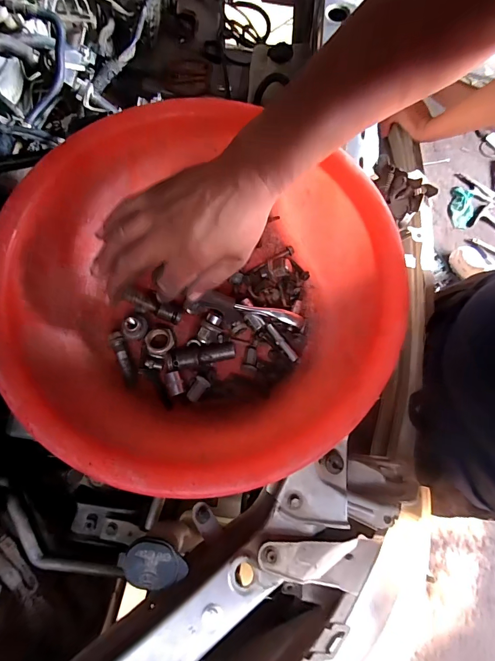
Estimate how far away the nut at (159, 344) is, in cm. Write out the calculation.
Edge pixels: (144, 342), (175, 342)
Physical size ≈ 3.5 cm
Size in pixels = 175 − 144 = 31 px
Focal length ≈ 350 px
Depth = focal length × physical size / size in pixels = 350 × 3.5 / 31 = 39.5 cm
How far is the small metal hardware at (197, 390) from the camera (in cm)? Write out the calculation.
Edge pixels: (206, 377), (187, 399)
Physical size ≈ 3.1 cm
Size in pixels = √((206 − 187)² + (399 − 377)²) = 29 px
Depth = focal length × physical size / size in pixels = 350 × 3.1 / 29 = 37.4 cm
